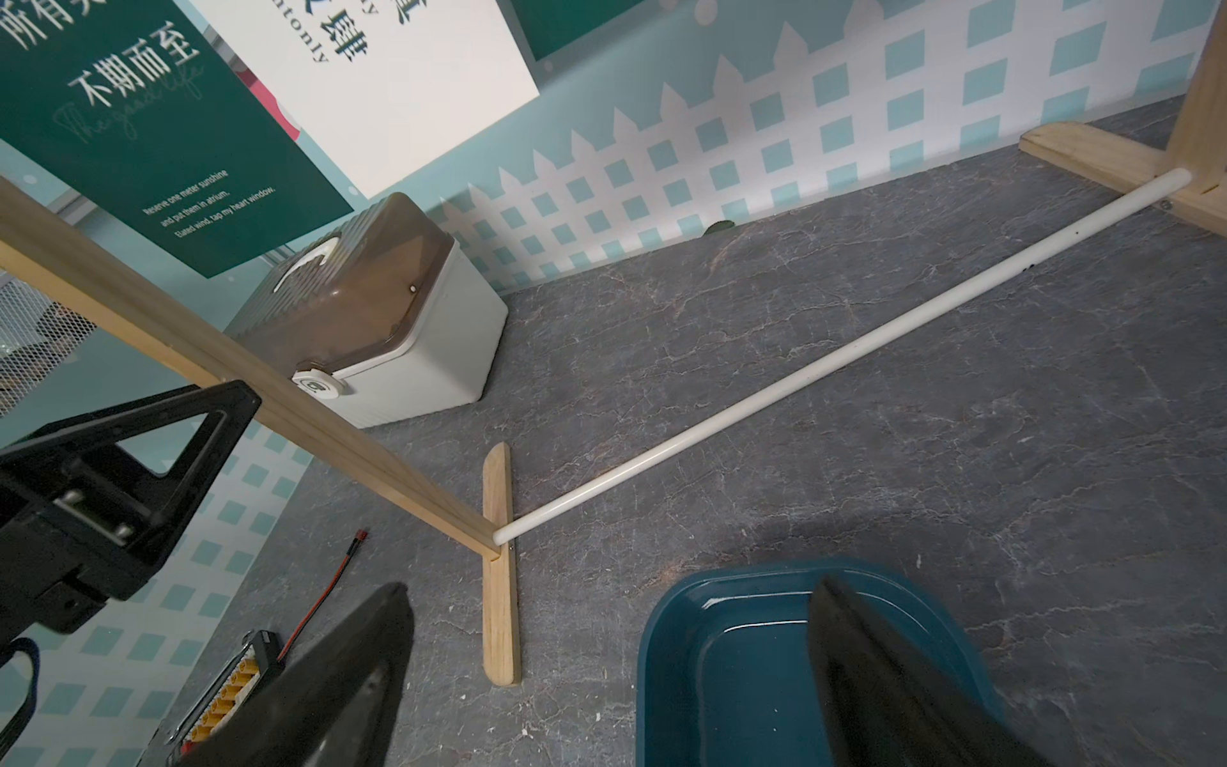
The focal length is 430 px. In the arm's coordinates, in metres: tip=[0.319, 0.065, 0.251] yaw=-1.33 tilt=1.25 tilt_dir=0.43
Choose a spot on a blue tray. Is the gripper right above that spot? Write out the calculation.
Blue tray: at (724, 665)
Spot straight below the gripper: (809, 728)
Gap right in the picture ≈ -0.044 m
Gap up in the picture ≈ 0.031 m
Picture right, in the arm's axes = (cos(yaw), sin(yaw)) = (cos(-1.33), sin(-1.33)) = (0.238, -0.971)
Picture up, in the arm's axes = (-sin(yaw), cos(yaw)) = (0.971, 0.238)
Move = gap right · picture right + gap up · picture up = -0.044 · (0.238, -0.971) + 0.031 · (0.971, 0.238) = (0.020, 0.050) m
Target = tip + move = (0.319, 0.065) + (0.020, 0.050) = (0.339, 0.115) m
Distance to move = √(0.020² + 0.050²) = 0.054 m
Lined up (within 0.02 m)? 0.054 ≥ 0.02, so no
